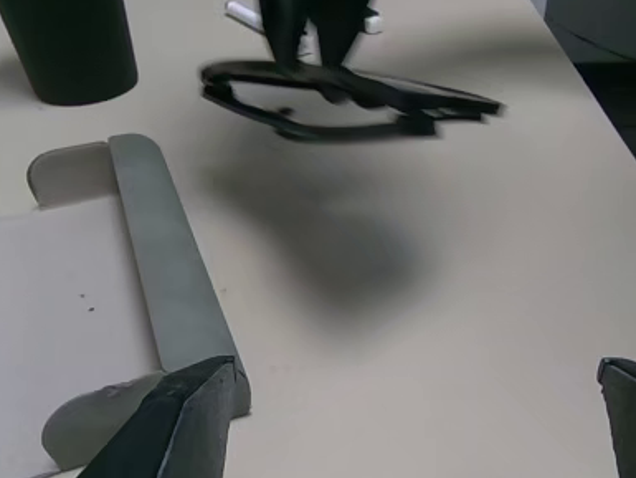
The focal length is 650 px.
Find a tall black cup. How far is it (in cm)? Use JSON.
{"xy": [60, 17], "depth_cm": 33.5}
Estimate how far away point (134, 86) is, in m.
0.385
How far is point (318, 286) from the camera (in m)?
0.241
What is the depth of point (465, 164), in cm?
30.6
